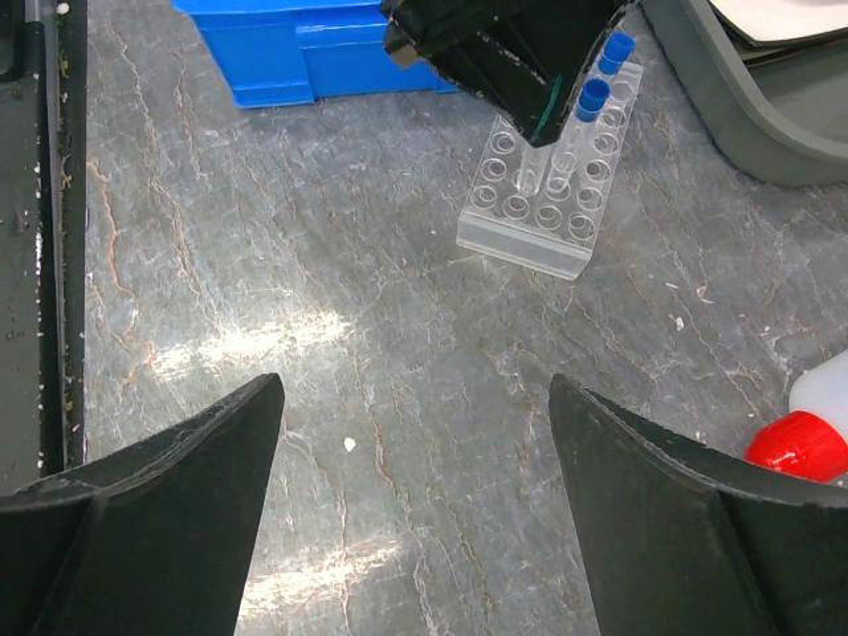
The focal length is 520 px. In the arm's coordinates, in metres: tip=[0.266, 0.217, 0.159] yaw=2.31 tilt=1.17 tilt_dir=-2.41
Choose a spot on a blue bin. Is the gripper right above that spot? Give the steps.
Blue bin: at (281, 52)
Going straight down, the gripper lands at: (416, 436)
Error right in the picture ≈ -0.076 m
Error up in the picture ≈ 0.214 m
Picture right, in the arm's axes = (cos(yaw), sin(yaw)) = (cos(2.31), sin(2.31)) = (-0.674, 0.739)
Picture up, in the arm's axes = (-sin(yaw), cos(yaw)) = (-0.739, -0.674)
Move = error right * picture right + error up * picture up = -0.076 * (-0.674, 0.739) + 0.214 * (-0.739, -0.674) = (-0.107, -0.200) m
New position = tip + move = (0.266, 0.217) + (-0.107, -0.200) = (0.159, 0.017) m
Length of the move = sqrt((-0.107)^2 + (-0.200)^2) = 0.227 m
Lined up (within 0.02 m)? 0.227 >= 0.02, so no
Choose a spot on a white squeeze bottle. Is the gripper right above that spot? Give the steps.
White squeeze bottle: at (804, 444)
Going straight down, the gripper lands at: (416, 436)
Error right in the picture ≈ 0.185 m
Error up in the picture ≈ -0.010 m
Picture right, in the arm's axes = (cos(yaw), sin(yaw)) = (cos(2.31), sin(2.31)) = (-0.674, 0.739)
Picture up, in the arm's axes = (-sin(yaw), cos(yaw)) = (-0.739, -0.674)
Move = error right * picture right + error up * picture up = 0.185 * (-0.674, 0.739) + (-0.010) * (-0.739, -0.674) = (-0.117, 0.143) m
New position = tip + move = (0.266, 0.217) + (-0.117, 0.143) = (0.149, 0.360) m
Length of the move = sqrt((-0.117)^2 + 0.143^2) = 0.185 m
Lined up (within 0.02 m)? 0.185 >= 0.02, so no
